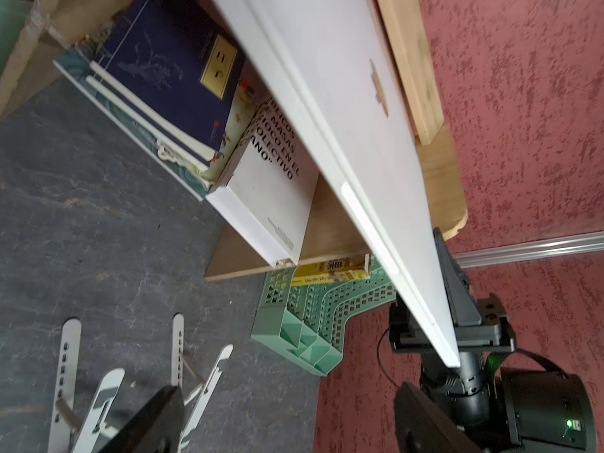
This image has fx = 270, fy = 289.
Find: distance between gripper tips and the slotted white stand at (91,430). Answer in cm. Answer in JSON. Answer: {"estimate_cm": 33.9}
